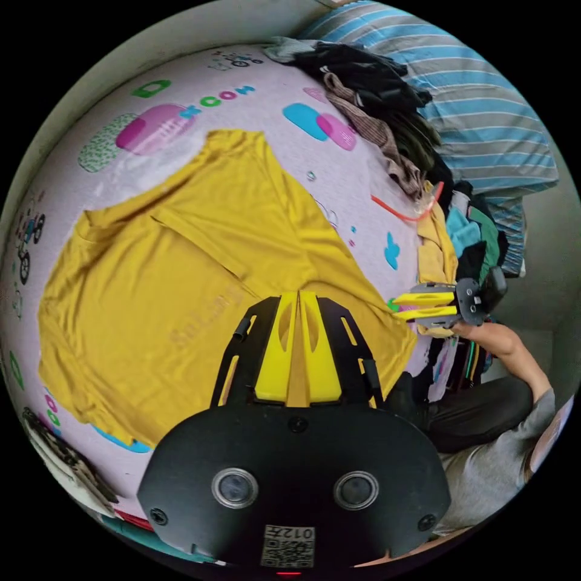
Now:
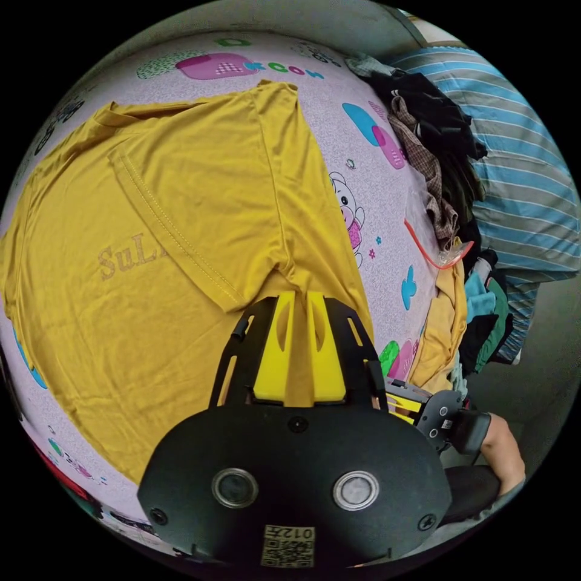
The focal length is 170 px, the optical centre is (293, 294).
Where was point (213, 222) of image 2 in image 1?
[239, 280]
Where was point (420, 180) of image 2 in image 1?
[374, 148]
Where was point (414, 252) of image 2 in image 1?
[388, 219]
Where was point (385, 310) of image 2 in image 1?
[376, 279]
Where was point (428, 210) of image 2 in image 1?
[391, 175]
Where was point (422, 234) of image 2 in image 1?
[391, 197]
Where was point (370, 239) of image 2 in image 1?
[346, 232]
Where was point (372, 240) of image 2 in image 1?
[348, 232]
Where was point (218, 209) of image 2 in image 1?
[238, 270]
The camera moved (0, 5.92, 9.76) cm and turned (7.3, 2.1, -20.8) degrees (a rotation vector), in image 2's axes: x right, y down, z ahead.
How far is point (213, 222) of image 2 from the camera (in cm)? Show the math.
In image 1: (239, 280)
Lens distortion: too large to triangulate
Estimated depth ≈ 16.8 cm
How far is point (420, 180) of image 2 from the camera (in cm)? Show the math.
In image 1: (374, 148)
Lens distortion: too large to triangulate
Estimated depth ≈ 38.8 cm
